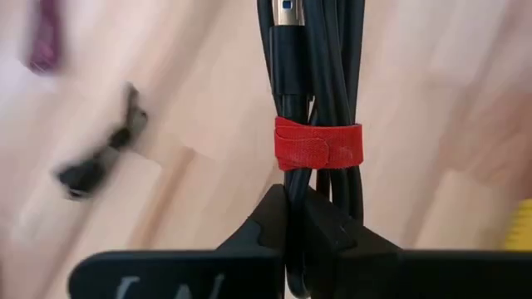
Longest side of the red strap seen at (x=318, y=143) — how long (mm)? close to 30 mm
